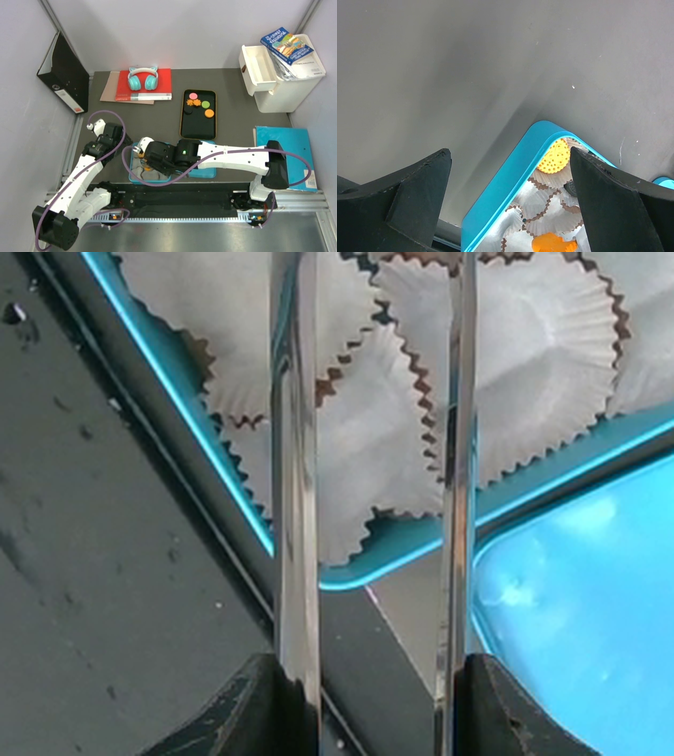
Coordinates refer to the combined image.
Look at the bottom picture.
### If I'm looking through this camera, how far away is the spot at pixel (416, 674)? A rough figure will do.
32 cm

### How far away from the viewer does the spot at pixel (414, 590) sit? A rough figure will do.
30 cm

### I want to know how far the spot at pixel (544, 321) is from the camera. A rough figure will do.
26 cm

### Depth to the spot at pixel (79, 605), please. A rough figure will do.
30 cm

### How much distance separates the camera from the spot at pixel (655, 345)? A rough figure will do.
27 cm

